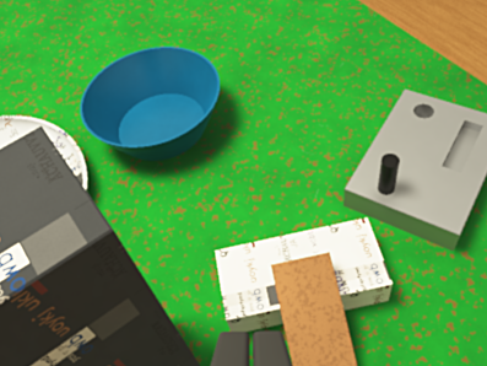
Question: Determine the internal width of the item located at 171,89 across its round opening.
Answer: approximately 126 mm

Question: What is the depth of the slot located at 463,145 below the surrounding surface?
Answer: approximately 8 mm

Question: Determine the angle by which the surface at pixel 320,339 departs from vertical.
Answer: approximately 63°

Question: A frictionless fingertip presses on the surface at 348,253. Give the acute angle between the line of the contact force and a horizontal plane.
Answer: approximately 90°

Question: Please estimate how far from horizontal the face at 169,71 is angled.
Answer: approximately 64°

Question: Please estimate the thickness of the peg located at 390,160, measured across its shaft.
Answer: approximately 13 mm

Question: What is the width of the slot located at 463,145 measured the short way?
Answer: approximately 15 mm

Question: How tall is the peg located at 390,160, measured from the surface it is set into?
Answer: approximately 34 mm

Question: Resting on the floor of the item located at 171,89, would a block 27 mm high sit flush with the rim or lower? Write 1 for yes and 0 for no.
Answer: 1

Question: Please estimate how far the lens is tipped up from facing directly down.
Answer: approximately 37°

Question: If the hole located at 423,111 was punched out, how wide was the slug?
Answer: approximately 17 mm

